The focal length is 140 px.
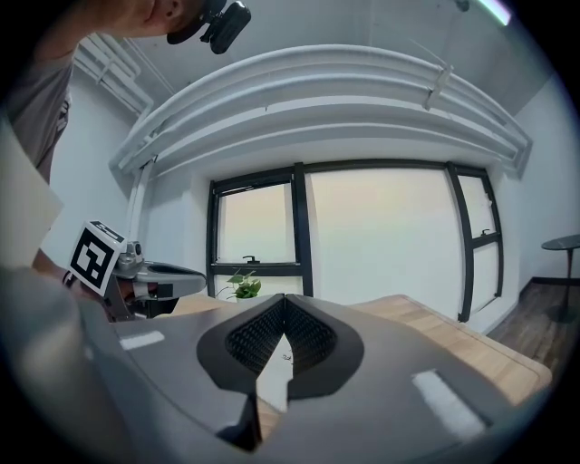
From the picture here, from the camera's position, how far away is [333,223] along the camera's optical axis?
3.533ft

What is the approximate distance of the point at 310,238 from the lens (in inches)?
43.13

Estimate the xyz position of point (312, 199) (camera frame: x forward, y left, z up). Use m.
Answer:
(1.132, -0.196, 0.257)

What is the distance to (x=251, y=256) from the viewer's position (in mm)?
1156

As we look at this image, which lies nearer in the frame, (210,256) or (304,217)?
(304,217)

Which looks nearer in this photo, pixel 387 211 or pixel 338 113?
pixel 338 113

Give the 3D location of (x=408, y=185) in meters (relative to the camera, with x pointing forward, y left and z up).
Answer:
(0.973, -1.073, 0.405)

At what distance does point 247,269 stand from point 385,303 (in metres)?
0.991

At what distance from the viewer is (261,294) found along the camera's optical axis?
1082mm

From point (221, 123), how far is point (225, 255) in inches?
44.21

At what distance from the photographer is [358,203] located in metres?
1.052

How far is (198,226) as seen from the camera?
111.2 centimetres

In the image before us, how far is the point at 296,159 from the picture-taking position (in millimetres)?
1053

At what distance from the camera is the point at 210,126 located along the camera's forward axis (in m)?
0.804

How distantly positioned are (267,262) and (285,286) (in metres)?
0.248

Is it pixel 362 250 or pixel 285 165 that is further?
pixel 285 165

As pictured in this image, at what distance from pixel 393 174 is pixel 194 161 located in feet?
6.015

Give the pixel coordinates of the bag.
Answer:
[270,379]
